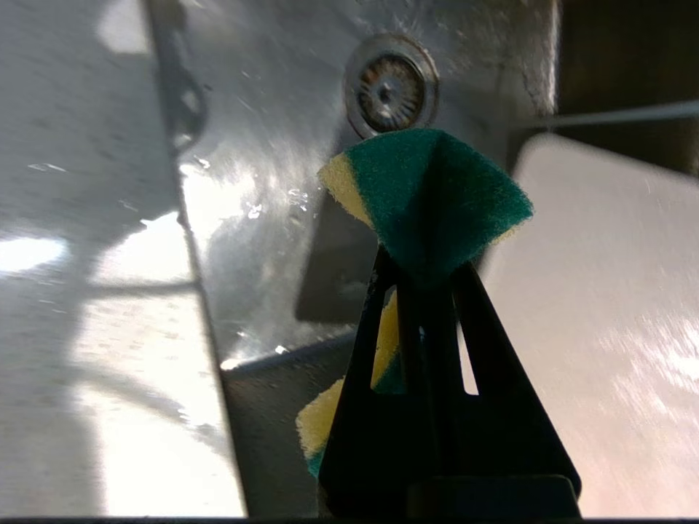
What depth would a depth sensor at the camera report for the spot at column 218, row 193?
Answer: 18.3 in, roughly.
Please estimate how far the spot at column 545, row 52 lies from the spot at column 68, row 288.
Answer: Looks like 23.9 in.
Need to know if the spot at column 239, row 30 is further from the camera than the spot at column 545, row 52.
Answer: Nope.
